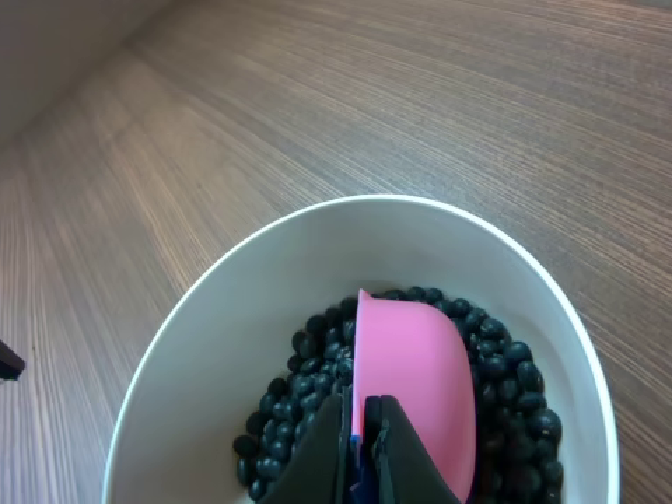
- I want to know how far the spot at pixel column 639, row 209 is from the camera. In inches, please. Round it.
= 9
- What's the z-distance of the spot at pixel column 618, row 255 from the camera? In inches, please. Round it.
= 9
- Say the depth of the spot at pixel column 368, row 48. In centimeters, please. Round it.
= 42
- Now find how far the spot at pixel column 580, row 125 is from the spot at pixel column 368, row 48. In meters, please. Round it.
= 0.22
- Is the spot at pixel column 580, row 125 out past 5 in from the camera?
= yes
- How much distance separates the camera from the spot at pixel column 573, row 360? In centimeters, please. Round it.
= 12
